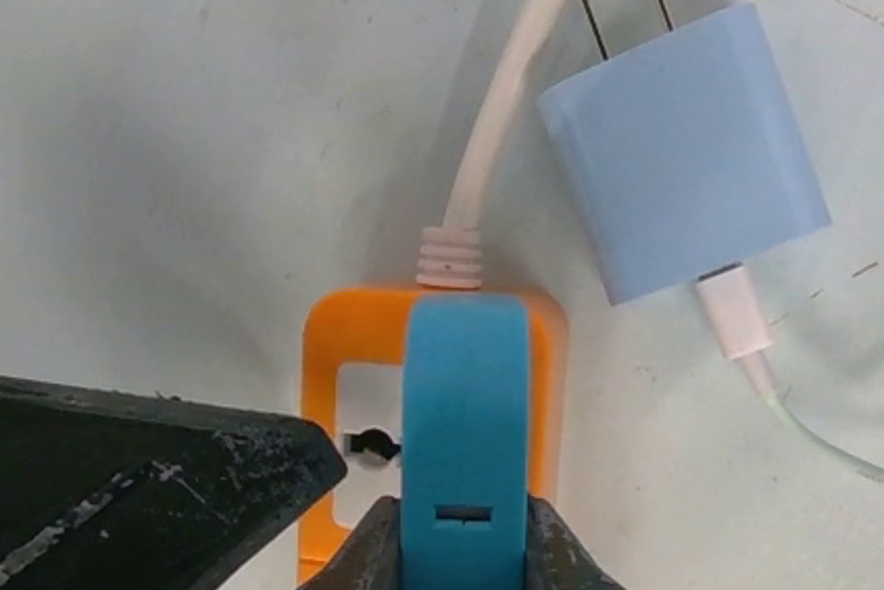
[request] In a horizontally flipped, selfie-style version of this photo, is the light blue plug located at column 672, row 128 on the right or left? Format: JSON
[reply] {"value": "left"}
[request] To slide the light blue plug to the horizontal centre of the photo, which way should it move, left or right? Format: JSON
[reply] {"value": "left"}
